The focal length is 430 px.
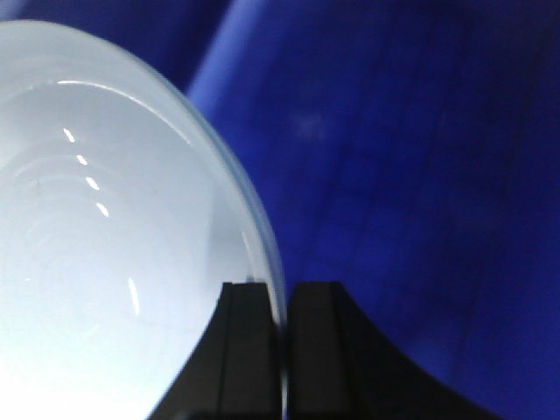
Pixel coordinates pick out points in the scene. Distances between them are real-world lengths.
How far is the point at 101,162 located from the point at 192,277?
4.9 cm

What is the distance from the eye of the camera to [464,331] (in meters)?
0.310

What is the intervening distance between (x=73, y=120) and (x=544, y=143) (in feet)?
1.101

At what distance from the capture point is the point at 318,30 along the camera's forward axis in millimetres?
409

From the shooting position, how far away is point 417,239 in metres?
0.335

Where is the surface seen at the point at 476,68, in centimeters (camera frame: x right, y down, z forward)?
(16.7, -10.8, 37.1)

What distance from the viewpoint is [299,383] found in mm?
81

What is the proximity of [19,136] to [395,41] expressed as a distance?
330mm

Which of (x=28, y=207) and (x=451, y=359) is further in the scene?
(x=451, y=359)

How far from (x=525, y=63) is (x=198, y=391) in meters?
0.387

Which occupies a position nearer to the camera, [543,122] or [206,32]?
[543,122]

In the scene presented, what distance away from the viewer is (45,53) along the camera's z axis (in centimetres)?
13.5

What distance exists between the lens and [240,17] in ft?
1.399

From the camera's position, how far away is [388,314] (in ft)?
1.054

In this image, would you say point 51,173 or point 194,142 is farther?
point 51,173

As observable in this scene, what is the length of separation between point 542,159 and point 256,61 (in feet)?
0.837

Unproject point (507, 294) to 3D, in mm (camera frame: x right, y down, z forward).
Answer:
(162, 70, 311)

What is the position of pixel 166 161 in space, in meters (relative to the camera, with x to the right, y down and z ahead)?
(-0.036, -0.011, 0.136)

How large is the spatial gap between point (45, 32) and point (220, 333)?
102 mm

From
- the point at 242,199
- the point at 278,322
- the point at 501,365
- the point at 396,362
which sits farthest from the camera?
the point at 501,365

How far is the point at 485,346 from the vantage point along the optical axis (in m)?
0.304

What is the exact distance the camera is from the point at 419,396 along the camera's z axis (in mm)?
68

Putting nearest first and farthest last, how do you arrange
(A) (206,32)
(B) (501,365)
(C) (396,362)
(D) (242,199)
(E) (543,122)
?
(C) (396,362) → (D) (242,199) → (B) (501,365) → (E) (543,122) → (A) (206,32)
